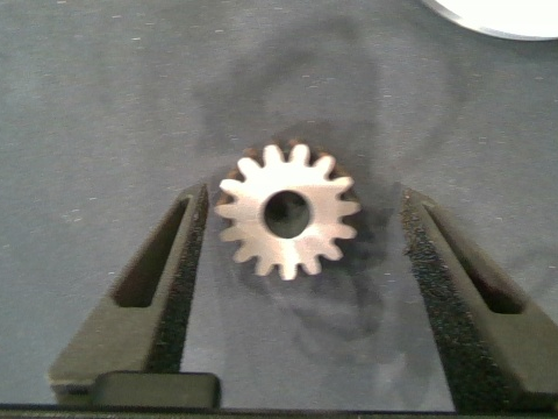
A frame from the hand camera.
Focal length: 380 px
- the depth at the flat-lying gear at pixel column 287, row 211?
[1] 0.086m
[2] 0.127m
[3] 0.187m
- 2
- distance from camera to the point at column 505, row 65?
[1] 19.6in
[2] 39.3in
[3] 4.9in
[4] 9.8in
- 3
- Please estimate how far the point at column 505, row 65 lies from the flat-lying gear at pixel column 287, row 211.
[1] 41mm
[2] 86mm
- 2
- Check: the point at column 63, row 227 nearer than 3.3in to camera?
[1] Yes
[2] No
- 2
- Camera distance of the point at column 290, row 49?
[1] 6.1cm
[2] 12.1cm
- 2
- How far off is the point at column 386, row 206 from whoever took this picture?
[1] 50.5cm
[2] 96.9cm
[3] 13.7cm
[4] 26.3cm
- 3
